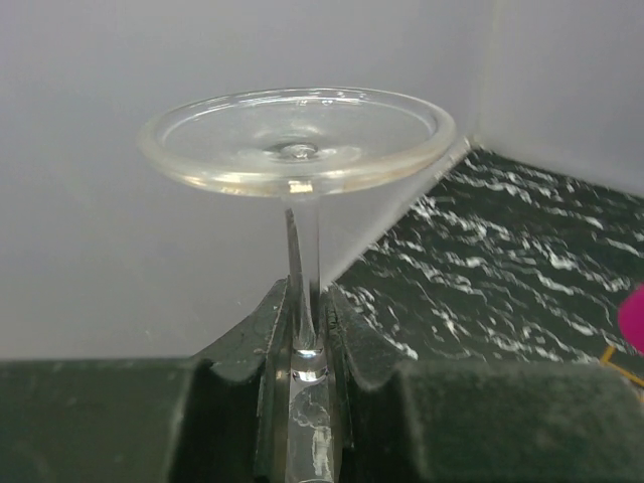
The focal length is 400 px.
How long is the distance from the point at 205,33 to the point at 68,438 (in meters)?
0.454

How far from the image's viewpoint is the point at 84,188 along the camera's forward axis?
38.2 cm

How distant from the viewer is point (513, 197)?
2.577ft

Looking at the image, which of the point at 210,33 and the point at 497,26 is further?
the point at 497,26

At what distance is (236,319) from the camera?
607 mm

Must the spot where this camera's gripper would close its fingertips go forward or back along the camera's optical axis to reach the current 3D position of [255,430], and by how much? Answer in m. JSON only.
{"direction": "back", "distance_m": 0.094}

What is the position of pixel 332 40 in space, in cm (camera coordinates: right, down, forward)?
(2.4, -27.6, 53.2)

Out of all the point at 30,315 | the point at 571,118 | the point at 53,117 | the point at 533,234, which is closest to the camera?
the point at 53,117

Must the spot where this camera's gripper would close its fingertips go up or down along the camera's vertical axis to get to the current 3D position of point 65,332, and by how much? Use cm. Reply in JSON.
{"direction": "down", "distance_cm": 7.7}

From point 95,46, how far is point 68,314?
0.269 meters

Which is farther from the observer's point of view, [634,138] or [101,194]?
[634,138]

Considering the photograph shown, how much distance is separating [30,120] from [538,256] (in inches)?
28.60

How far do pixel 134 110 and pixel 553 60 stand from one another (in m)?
0.770

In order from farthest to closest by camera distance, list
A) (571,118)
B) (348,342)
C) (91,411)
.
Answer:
(571,118) → (348,342) → (91,411)

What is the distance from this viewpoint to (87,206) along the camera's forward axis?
391mm

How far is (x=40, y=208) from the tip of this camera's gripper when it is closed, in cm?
33.3

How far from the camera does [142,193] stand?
16.80 inches

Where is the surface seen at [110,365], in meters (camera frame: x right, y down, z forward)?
(-0.018, 0.011, 0.034)

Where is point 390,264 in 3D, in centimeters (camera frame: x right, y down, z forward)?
(13.9, 3.6, 71.8)

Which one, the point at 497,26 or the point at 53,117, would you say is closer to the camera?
the point at 53,117

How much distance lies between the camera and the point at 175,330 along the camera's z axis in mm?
530

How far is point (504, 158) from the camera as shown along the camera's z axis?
0.877 metres

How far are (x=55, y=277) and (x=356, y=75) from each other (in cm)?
47.6

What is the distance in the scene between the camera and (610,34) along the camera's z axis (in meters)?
0.669

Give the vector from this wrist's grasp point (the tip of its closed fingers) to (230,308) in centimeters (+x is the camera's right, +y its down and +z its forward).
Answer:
(-12.3, 7.7, 44.0)

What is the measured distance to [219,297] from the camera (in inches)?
22.28

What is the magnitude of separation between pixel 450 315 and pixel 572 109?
0.507 metres
